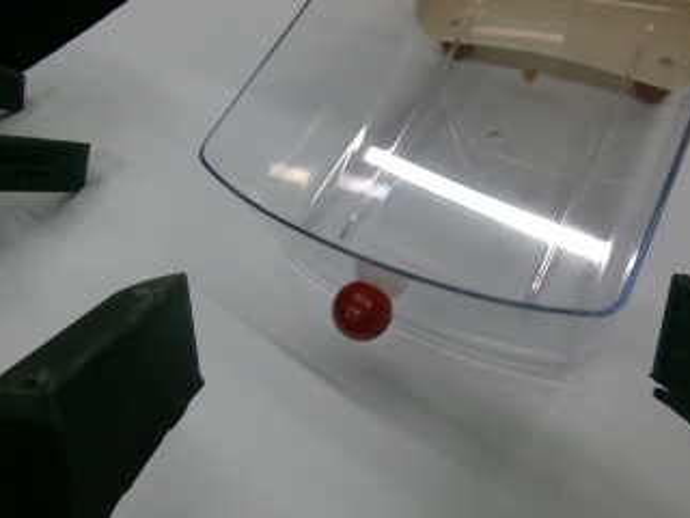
> Find the depth of point 231,467. Reply in plain English.
152 millimetres, roughly.
> Please determine how far apart point 266,76 and point 540,320 are. Reply in plain English.
About 194 millimetres apart.
> What is the depth value of point 192,91? Reply in plain English.
Its depth is about 267 millimetres.
> Depth reading at point 238,329? Reply in plain English.
Approximately 178 millimetres.
> How much more remote from the camera is point 266,76 than point 540,320? Reply in plain English.
Point 266,76 sits 107 millimetres further back.
> From the camera, how far is point 283,462? Reply in plain English.
It's about 149 millimetres away.
